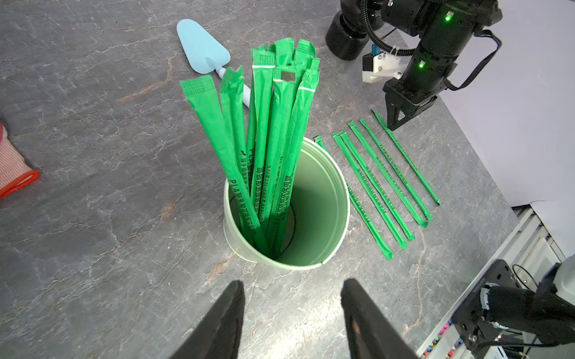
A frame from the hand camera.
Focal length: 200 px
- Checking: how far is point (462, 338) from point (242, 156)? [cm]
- approx. 47.5 cm
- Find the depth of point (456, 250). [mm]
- approx. 402 mm
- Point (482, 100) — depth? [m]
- approx. 0.501 m
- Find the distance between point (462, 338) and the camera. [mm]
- approx. 347 mm
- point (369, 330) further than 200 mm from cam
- no
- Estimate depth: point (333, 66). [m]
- approx. 0.455 m
